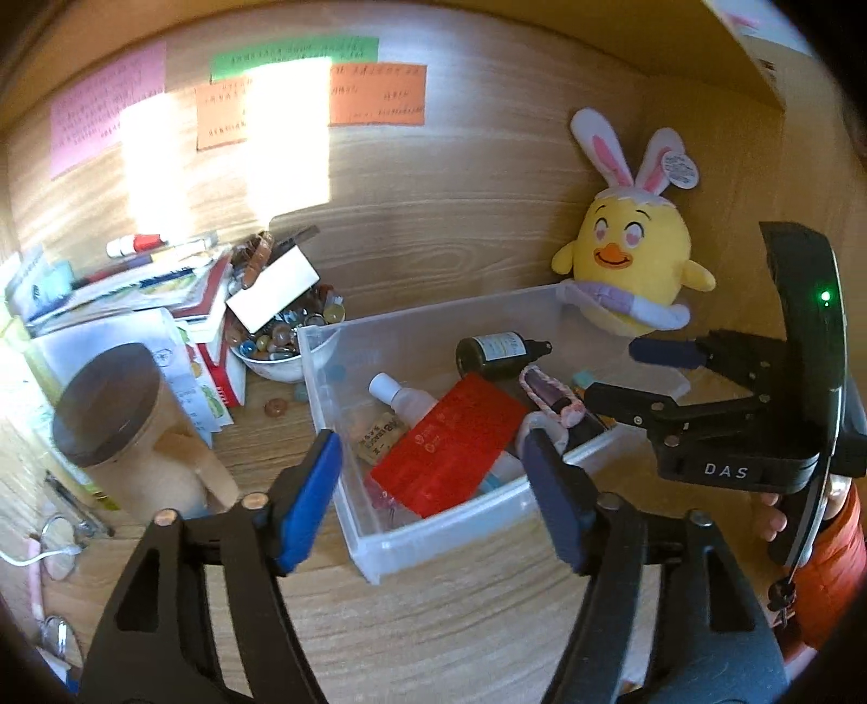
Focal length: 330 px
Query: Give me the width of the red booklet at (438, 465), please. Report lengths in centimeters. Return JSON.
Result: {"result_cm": 5.2}
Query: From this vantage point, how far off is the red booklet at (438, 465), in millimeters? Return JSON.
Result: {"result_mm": 186}
